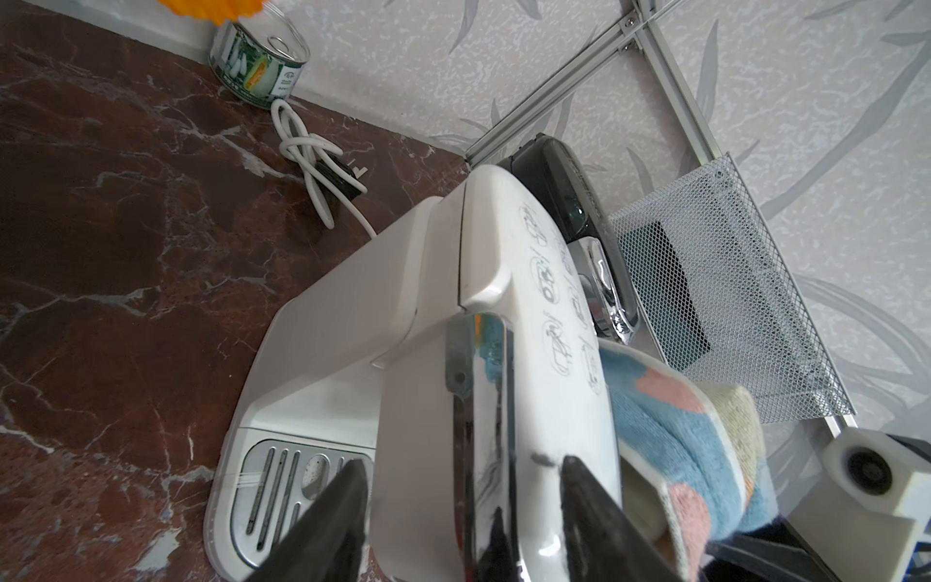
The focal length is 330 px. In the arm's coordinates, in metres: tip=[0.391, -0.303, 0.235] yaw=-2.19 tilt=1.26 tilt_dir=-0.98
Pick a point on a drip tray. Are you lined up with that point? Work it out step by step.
Drip tray: pixel (289, 471)
Going straight down, the gripper lands at: (463, 473)
Gap right in the picture ≈ 0.031 m, ignoring height (the point only appears left of the landing spot because of the viewpoint)
Gap up in the picture ≈ 0.026 m
Picture right, in the arm's axes = (cos(yaw), sin(yaw)) = (cos(-2.19), sin(-2.19)) = (-0.580, -0.814)
Picture up, in the arm's axes = (-sin(yaw), cos(yaw)) = (0.814, -0.580)
Move = gap right * picture right + gap up * picture up = 0.031 * (-0.580, -0.814) + 0.026 * (0.814, -0.580) = (0.003, -0.040) m
Target = tip + move = (0.391, -0.303) + (0.003, -0.040) = (0.394, -0.343) m
Distance to move = sqrt(0.003^2 + (-0.040)^2) = 0.040 m
Lined up (within 0.02 m)? 0.040 >= 0.02, so no
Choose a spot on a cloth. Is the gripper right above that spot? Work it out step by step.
Cloth: pixel (690, 431)
Going straight down, the gripper lands at: (463, 473)
Gap right in the picture ≈ 0.110 m
Gap up in the picture ≈ 0.025 m
Picture right, in the arm's axes = (cos(yaw), sin(yaw)) = (cos(-2.19), sin(-2.19)) = (-0.580, -0.814)
Picture up, in the arm's axes = (-sin(yaw), cos(yaw)) = (0.814, -0.580)
Move = gap right * picture right + gap up * picture up = 0.110 * (-0.580, -0.814) + 0.025 * (0.814, -0.580) = (-0.043, -0.104) m
Target = tip + move = (0.391, -0.303) + (-0.043, -0.104) = (0.348, -0.407) m
Distance to move = sqrt((-0.043)^2 + (-0.104)^2) = 0.113 m
Lined up (within 0.02 m)? 0.113 >= 0.02, so no
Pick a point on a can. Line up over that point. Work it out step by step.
Can: pixel (260, 53)
Going straight down, the gripper lands at: (463, 473)
Gap right in the picture ≈ -0.116 m
Gap up in the picture ≈ 0.335 m
Picture right, in the arm's axes = (cos(yaw), sin(yaw)) = (cos(-2.19), sin(-2.19)) = (-0.580, -0.814)
Picture up, in the arm's axes = (-sin(yaw), cos(yaw)) = (0.814, -0.580)
Move = gap right * picture right + gap up * picture up = -0.116 * (-0.580, -0.814) + 0.335 * (0.814, -0.580) = (0.340, -0.100) m
Target = tip + move = (0.391, -0.303) + (0.340, -0.100) = (0.731, -0.403) m
Distance to move = sqrt(0.340^2 + (-0.100)^2) = 0.354 m
Lined up to begin with (within 0.02 m)? 0.354 >= 0.02, so no
